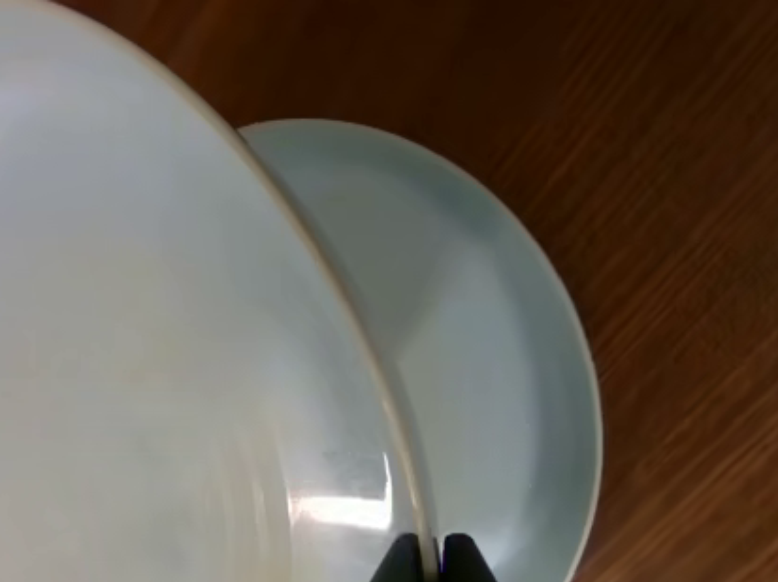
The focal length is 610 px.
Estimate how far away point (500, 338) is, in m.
0.187
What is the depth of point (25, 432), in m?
0.116
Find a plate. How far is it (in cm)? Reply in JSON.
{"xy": [432, 253], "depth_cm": 19.1}
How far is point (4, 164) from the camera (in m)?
0.104
